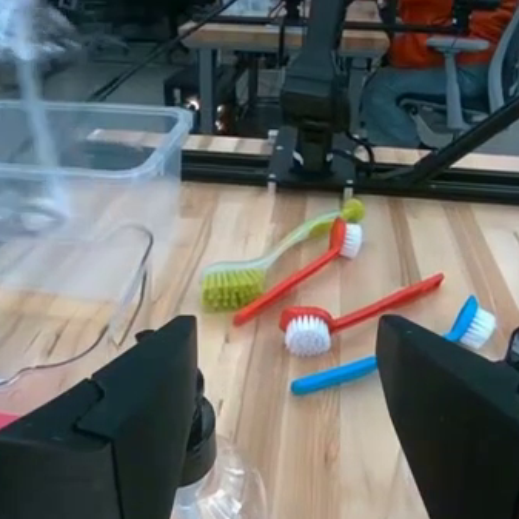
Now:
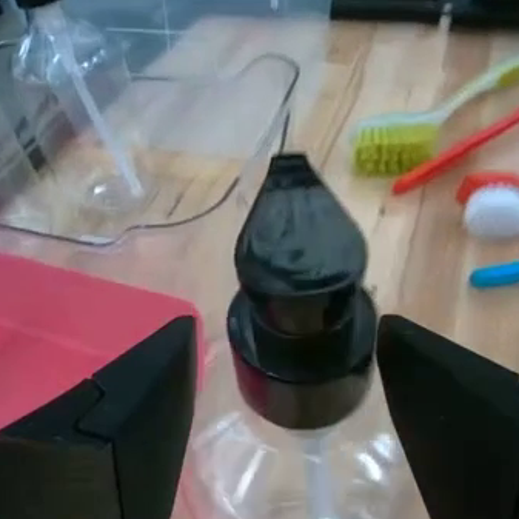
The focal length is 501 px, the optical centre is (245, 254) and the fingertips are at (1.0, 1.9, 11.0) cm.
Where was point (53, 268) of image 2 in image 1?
out of view
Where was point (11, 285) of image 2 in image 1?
out of view
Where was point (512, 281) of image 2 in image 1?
[320, 387]
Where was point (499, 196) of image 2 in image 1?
[306, 325]
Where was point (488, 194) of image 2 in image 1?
[299, 324]
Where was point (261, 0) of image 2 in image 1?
[123, 183]
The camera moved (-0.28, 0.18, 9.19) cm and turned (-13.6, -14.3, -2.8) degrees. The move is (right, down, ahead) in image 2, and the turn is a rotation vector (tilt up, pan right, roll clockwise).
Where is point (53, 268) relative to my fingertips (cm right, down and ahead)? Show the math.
Same point in image 1: out of view, so can't triangulate
Depth ≈ 26.8 cm
Right of the camera = (x - centre x) × depth / focal length = (53 - 245) × 26.8 / 501 = -10.3 cm
Down from the camera = (y - centre y) × depth / focal length = (268 - 254) × 26.8 / 501 = 0.7 cm
From the fingertips = (right, down, depth) - fingertips = (-10.3, 0.7, 26.8) - (1.0, 1.9, 11.0) = (-11.3, -1.2, 15.8) cm
Would closing now pinch that exact spot? no
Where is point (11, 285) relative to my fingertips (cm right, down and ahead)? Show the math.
Same point in image 1: out of view, so can't triangulate
Depth ≈ 29.3 cm
Right of the camera = (x - centre x) × depth / focal length = (11 - 245) × 29.3 / 501 = -13.7 cm
Down from the camera = (y - centre y) × depth / focal length = (285 - 254) × 29.3 / 501 = 1.8 cm
From the fingertips = (right, down, depth) - fingertips = (-13.7, 1.8, 29.3) - (1.0, 1.9, 11.0) = (-14.7, -0.1, 18.3) cm
Would closing now pinch that exact spot? no
